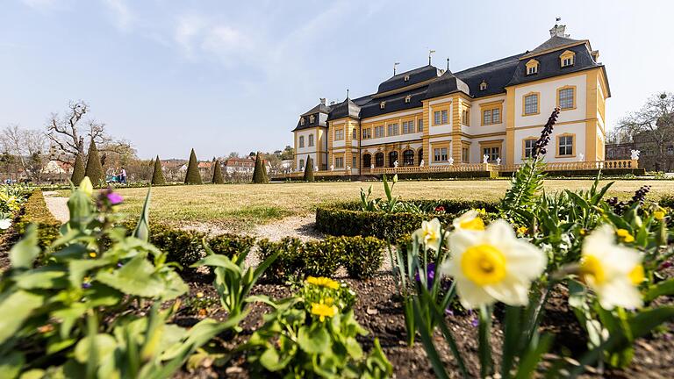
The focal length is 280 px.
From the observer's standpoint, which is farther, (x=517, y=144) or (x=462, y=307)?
(x=517, y=144)

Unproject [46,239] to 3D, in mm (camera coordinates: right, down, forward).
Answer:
(-2685, 467, 2621)

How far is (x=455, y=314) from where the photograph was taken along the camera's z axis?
1.84 metres

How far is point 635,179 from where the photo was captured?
1620cm

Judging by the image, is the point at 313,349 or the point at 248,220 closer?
the point at 313,349

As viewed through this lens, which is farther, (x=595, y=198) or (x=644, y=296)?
(x=595, y=198)

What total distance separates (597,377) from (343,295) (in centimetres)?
127

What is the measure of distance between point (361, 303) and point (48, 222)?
12.8 ft

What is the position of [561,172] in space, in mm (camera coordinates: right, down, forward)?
(16196, -1236, 20453)

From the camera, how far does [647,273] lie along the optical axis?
1.42 m

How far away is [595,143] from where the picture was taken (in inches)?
818

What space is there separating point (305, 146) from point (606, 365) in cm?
3992

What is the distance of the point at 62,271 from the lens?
3.19ft

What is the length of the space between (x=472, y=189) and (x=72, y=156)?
151ft

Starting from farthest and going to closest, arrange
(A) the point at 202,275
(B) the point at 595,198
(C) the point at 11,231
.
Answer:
(C) the point at 11,231, (B) the point at 595,198, (A) the point at 202,275

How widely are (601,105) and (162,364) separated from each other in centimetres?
3182

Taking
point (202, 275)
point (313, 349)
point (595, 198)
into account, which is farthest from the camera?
point (595, 198)

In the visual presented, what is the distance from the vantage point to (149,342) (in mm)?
894

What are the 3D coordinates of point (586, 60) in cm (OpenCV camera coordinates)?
(1827, -941, 2072)

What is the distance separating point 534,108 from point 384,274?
2685cm

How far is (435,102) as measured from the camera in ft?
90.5

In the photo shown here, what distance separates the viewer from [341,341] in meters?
1.29

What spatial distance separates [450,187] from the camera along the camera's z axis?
13.5m
